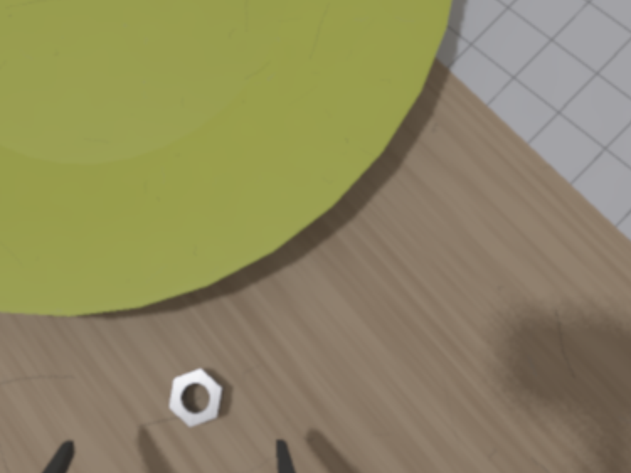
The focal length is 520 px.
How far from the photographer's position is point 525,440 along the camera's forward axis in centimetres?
17.3

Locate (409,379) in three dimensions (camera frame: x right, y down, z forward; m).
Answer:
(0.030, 0.048, 0.176)

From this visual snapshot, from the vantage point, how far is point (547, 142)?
0.19 m

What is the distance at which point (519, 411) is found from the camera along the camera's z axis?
17.5 cm

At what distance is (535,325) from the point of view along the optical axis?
0.18m

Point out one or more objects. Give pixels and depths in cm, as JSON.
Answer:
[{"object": "nut", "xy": [184, 404], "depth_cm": 16.9}, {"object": "plate", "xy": [100, 46], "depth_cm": 19.4}]

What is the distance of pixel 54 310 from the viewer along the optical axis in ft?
0.52

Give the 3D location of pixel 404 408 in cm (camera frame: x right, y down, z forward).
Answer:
(2.8, 5.7, 17.5)

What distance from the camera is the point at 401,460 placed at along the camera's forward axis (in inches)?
6.78

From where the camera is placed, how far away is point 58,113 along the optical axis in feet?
0.62

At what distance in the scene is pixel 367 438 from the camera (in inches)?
6.82
